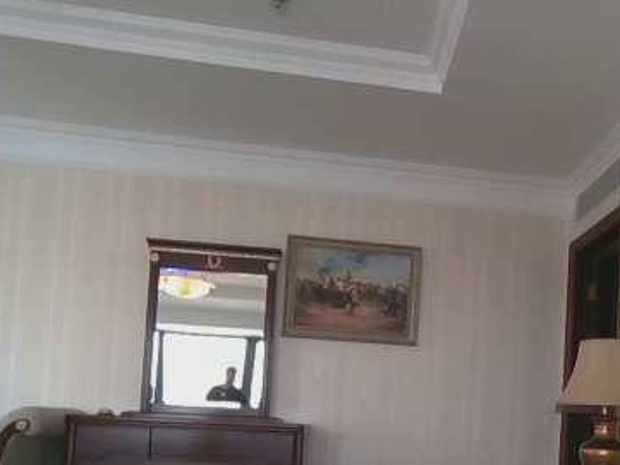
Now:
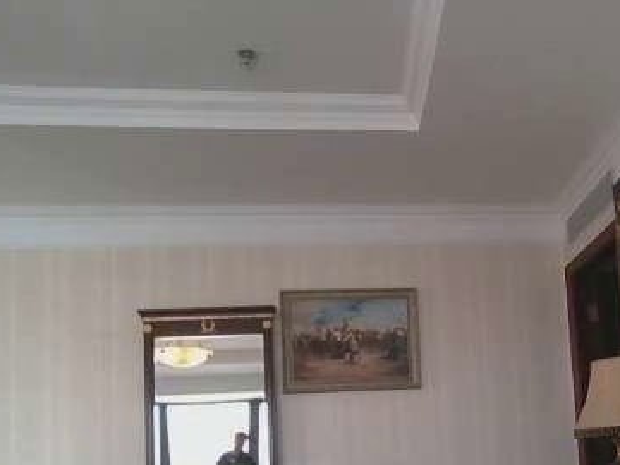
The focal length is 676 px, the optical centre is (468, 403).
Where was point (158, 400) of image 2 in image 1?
[158, 328]
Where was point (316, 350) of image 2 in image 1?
[318, 298]
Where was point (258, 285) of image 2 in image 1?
[267, 227]
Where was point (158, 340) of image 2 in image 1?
[164, 270]
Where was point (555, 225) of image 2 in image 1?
[566, 200]
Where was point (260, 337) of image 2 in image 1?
[264, 278]
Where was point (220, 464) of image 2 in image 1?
[211, 396]
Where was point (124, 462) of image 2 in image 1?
[120, 385]
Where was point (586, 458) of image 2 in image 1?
[565, 432]
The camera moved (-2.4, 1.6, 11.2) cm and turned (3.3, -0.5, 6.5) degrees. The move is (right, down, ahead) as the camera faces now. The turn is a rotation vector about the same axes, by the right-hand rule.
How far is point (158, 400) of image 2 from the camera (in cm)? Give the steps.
Match in image 1: (158, 328)
Lens distortion: small
Corrected for the turn = (158, 328) rotated by (-3.3, 0.5, -6.5) degrees = (162, 402)
Shift in x = 162 - 158 = 4 px, too small to triangulate
Depth ≈ 369.6 cm
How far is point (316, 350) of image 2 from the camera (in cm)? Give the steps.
Match in image 1: (318, 298)
Lens distortion: small
Corrected for the turn = (318, 298) rotated by (-3.3, 0.5, -6.5) degrees = (316, 355)
Shift in y = 355 - 350 = 5 px, too small to triangulate
Depth ≈ 389.8 cm
